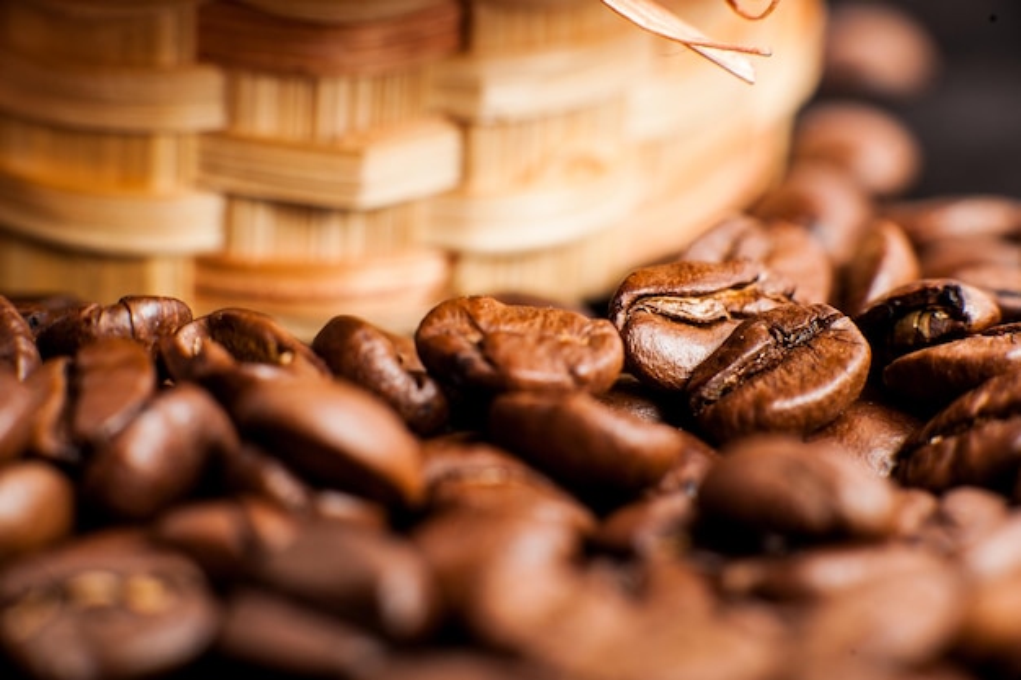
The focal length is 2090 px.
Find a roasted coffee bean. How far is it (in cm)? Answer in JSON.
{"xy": [517, 348], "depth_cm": 10.9}
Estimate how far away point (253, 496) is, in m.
0.100
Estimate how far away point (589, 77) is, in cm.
14.4
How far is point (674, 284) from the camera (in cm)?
11.9
